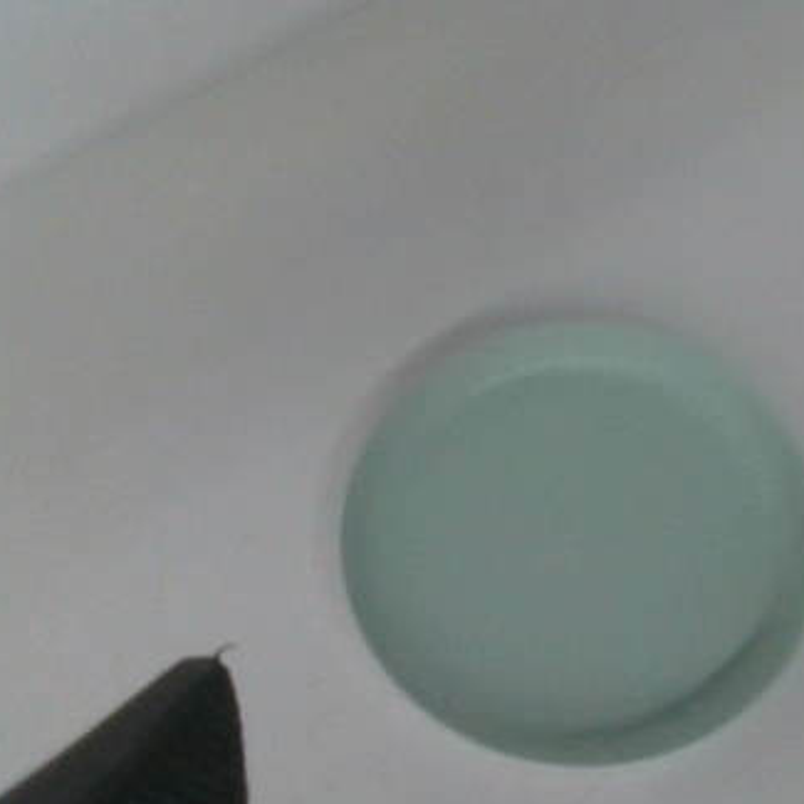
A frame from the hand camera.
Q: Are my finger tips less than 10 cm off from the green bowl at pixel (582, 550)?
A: no
